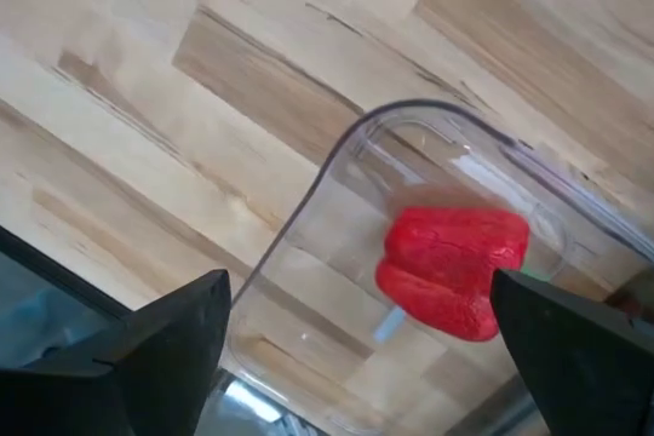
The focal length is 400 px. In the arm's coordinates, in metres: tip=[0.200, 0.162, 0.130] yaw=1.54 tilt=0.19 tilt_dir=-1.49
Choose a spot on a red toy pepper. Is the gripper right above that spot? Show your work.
Red toy pepper: pixel (449, 246)
Going straight down, the gripper lands at: (393, 165)
Gap right in the image ≈ 0.033 m
Gap up in the image ≈ -0.029 m
Image right, in the arm's axes = (cos(yaw), sin(yaw)) = (cos(1.54), sin(1.54)) = (0.031, 1.000)
Image up, in the arm's axes = (-sin(yaw), cos(yaw)) = (-1.000, 0.031)
Move = gap right × image right + gap up × image up = 0.033 × (0.031, 1.000) + (-0.029) × (-1.000, 0.031) = (0.030, 0.032) m
Target = tip + move = (0.200, 0.162) + (0.030, 0.032) = (0.230, 0.194) m
Length of the move = √(0.030² + 0.032²) = 0.044 m
Lined up (within 0.02 m)? 0.044 ≥ 0.02, so no
